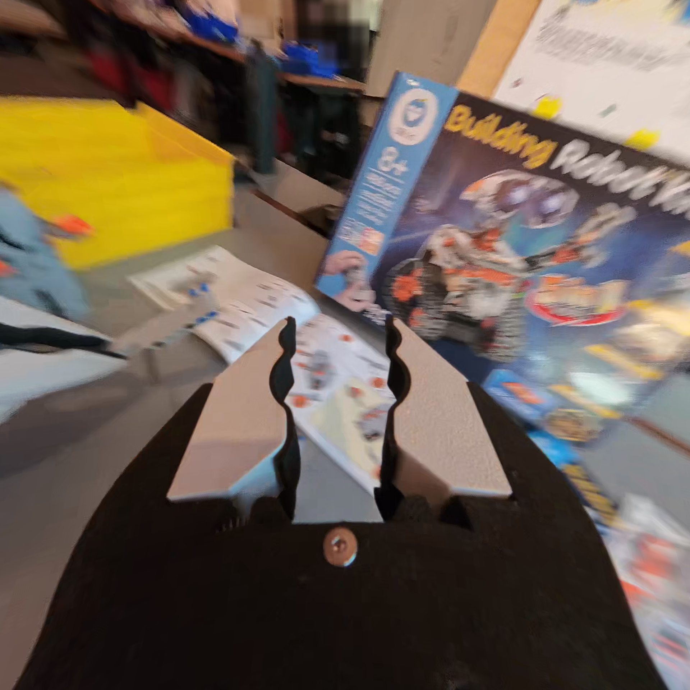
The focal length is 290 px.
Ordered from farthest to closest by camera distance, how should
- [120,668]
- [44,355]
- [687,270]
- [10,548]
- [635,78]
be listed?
[635,78] → [687,270] → [10,548] → [44,355] → [120,668]

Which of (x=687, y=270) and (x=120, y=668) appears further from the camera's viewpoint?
(x=687, y=270)

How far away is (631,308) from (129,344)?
0.36 metres

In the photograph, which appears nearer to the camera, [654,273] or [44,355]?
[44,355]

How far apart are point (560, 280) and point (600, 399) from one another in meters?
0.11

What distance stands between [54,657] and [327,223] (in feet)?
1.81

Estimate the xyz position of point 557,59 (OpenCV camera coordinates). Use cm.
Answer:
(19.9, -26.6, 27.0)

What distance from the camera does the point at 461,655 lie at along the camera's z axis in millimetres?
39

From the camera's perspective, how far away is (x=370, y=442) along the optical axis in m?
0.26

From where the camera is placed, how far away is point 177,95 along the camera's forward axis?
110.27 inches

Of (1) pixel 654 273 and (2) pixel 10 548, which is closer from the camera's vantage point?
(2) pixel 10 548

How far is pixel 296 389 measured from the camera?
272 millimetres

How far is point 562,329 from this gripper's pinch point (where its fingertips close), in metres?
0.21

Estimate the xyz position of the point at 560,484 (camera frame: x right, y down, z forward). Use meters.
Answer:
(0.047, 0.031, 0.064)

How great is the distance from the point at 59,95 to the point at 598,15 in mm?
4127

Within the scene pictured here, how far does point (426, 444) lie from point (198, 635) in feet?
0.18

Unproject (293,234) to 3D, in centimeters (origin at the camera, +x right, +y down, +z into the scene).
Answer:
(-8.5, -18.3, 47.9)

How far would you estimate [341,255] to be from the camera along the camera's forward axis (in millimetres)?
332

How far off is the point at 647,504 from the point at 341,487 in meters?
0.28

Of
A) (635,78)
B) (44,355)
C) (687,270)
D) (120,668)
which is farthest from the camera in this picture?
(635,78)

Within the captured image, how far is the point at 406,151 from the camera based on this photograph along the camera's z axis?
278 millimetres

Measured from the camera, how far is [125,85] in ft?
8.95

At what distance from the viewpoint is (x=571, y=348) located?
0.25 m

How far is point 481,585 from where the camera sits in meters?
0.05

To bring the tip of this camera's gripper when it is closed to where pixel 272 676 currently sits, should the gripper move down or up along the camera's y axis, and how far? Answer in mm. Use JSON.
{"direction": "down", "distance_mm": 56}

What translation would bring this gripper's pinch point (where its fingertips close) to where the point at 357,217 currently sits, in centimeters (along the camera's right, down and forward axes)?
(1.5, -12.4, 16.0)

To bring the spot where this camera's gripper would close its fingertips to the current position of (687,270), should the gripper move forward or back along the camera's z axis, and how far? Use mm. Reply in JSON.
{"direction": "forward", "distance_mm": 53}
